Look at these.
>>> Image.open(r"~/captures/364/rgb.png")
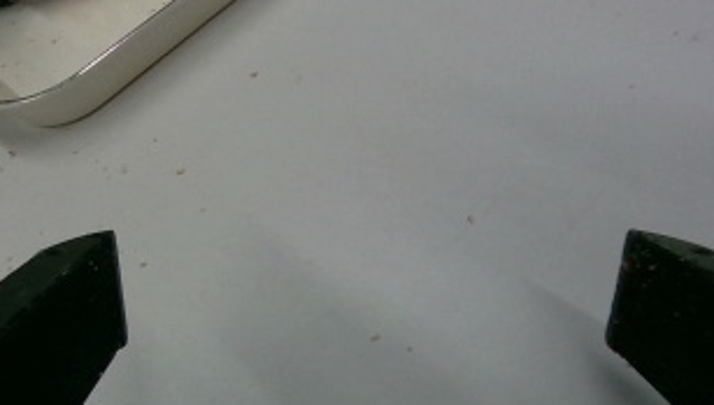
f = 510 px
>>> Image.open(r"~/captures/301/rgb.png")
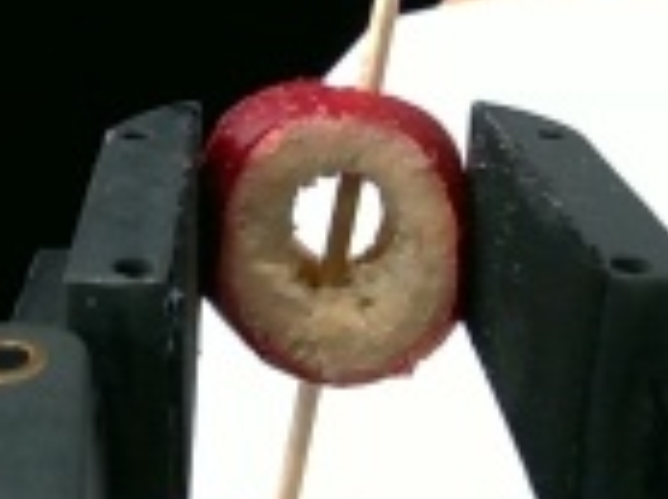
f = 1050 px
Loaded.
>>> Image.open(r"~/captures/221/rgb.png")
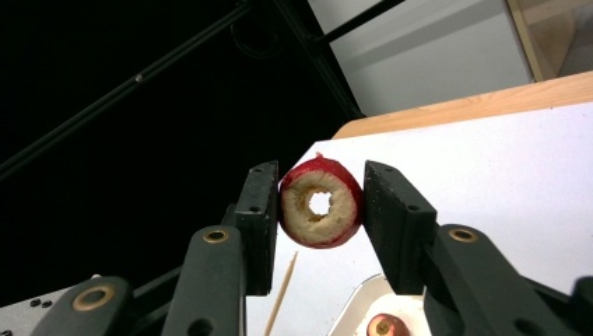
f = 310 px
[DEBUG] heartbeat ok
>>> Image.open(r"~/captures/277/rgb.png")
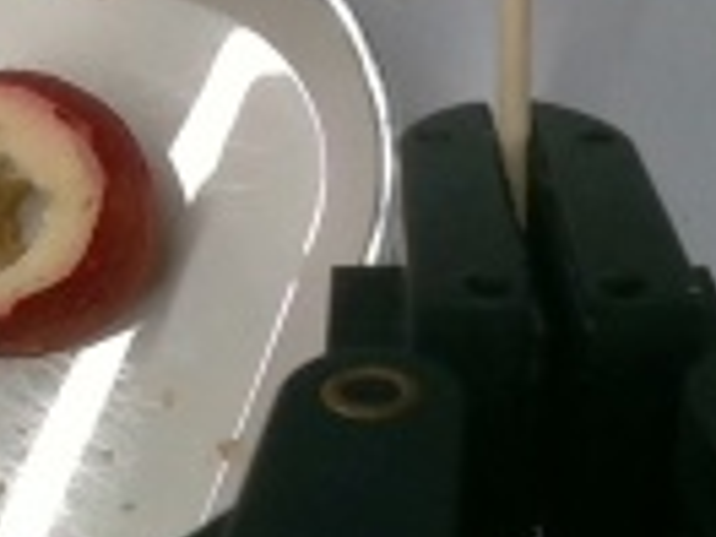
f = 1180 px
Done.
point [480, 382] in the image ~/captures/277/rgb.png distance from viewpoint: 7.4 cm
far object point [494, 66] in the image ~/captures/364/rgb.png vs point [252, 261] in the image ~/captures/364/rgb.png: Point [494, 66] in the image ~/captures/364/rgb.png
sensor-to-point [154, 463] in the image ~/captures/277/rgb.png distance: 14.0 cm
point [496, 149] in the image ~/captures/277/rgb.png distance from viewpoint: 8.9 cm
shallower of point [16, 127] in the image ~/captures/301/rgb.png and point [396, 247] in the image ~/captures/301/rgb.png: Point [396, 247] in the image ~/captures/301/rgb.png
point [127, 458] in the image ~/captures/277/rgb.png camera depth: 14.0 cm
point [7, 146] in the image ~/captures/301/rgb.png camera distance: 124.4 cm
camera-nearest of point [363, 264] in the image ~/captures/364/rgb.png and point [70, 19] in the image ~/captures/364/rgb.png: Point [363, 264] in the image ~/captures/364/rgb.png
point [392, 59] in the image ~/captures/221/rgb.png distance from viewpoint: 157.8 cm
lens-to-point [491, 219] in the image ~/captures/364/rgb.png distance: 12.8 cm
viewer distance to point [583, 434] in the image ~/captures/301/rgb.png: 7.9 cm
